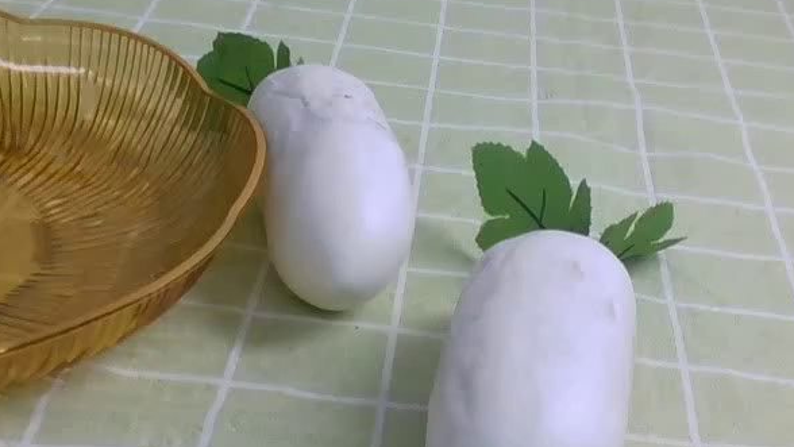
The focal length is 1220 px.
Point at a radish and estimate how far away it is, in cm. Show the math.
Pixel: (534, 373)
Endpoints: (447, 338), (631, 372)
Apparent span = √((631 − 447)² + (372 − 338)²) = 187 px
Actual span ≈ 5.3 cm
Depth = focal length × actual span / apparent span = 1220 × 5.3 / 187 = 34.6 cm
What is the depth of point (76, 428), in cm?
35.8
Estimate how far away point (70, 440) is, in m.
0.353
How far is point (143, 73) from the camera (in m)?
0.488
